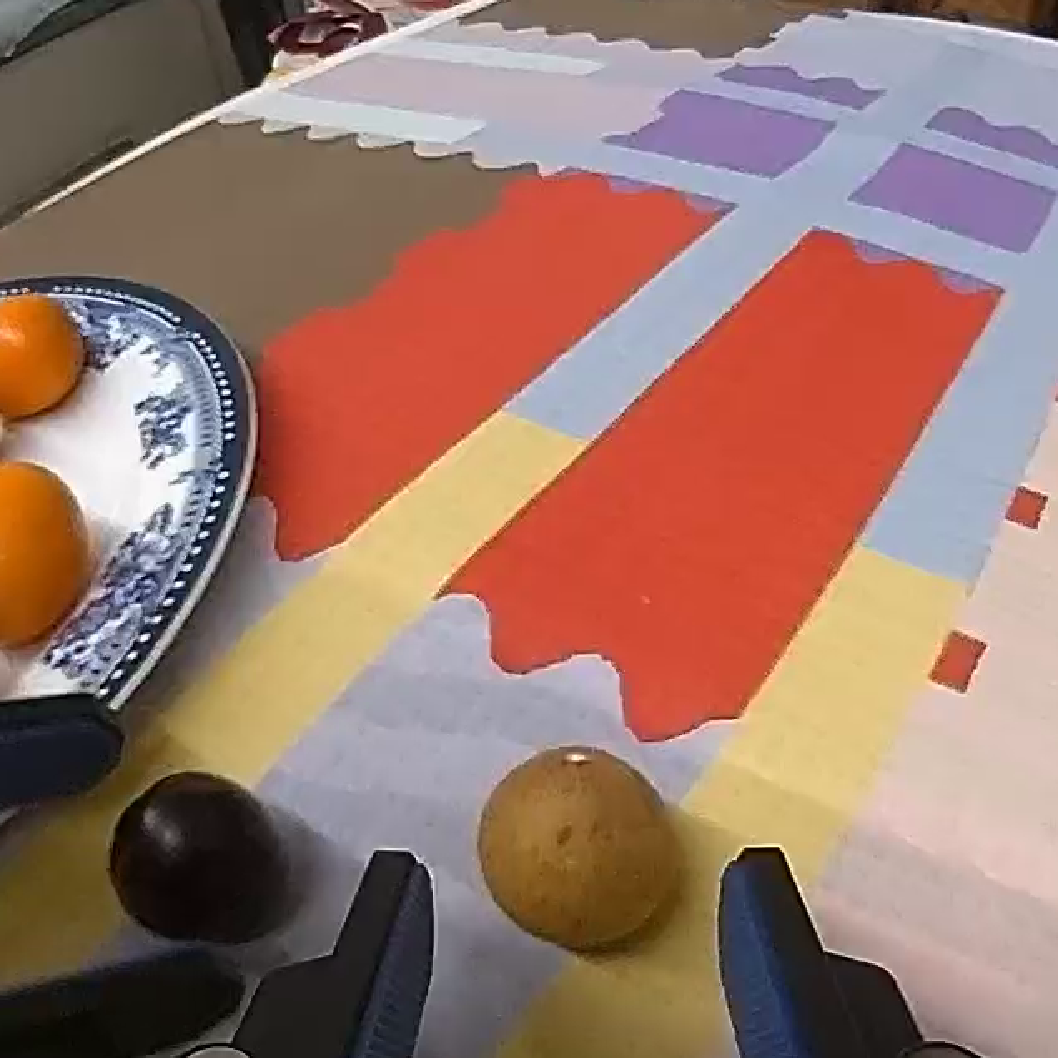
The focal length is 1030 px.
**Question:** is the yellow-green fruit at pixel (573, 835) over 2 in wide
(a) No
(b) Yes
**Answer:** a

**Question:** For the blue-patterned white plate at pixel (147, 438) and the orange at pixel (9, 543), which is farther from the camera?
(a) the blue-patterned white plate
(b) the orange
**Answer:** a

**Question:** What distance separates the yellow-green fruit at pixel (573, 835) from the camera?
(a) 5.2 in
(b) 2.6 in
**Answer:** a

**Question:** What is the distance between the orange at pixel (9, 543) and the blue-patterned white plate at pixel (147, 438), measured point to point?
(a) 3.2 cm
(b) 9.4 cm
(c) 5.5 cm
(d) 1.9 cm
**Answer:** c

